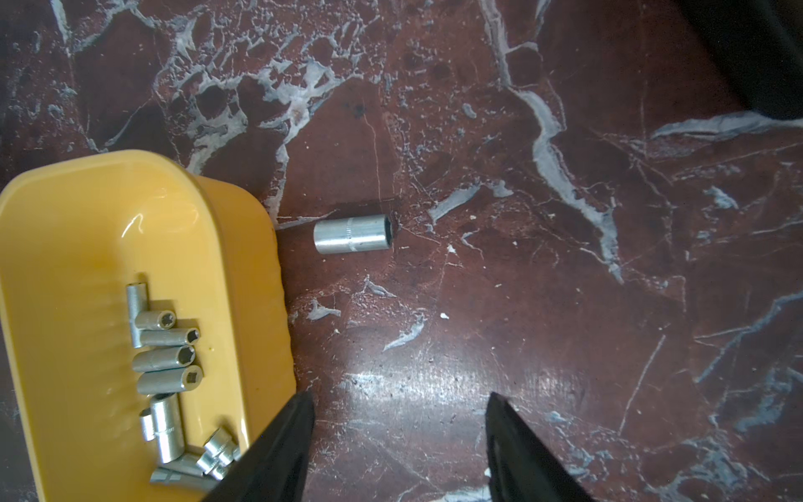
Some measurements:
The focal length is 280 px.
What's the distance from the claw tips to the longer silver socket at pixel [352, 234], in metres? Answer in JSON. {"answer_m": 0.10}
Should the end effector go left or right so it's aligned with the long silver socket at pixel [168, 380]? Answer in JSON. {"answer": "left"}
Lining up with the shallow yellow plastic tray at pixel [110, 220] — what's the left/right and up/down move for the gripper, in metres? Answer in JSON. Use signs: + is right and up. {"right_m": -0.22, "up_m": 0.01}
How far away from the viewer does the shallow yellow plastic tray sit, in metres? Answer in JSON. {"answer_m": 0.22}
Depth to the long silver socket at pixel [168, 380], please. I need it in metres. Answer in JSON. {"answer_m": 0.21}
